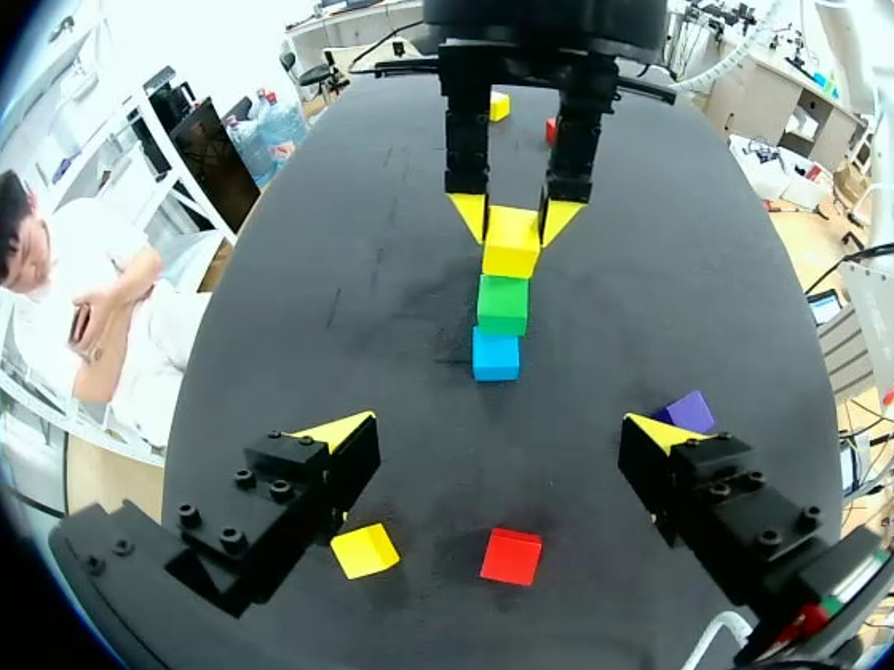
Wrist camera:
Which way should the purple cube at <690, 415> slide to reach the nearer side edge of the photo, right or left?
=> right
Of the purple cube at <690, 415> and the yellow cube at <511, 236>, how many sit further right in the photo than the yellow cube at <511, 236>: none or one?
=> one
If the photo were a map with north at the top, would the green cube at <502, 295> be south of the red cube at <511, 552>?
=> no
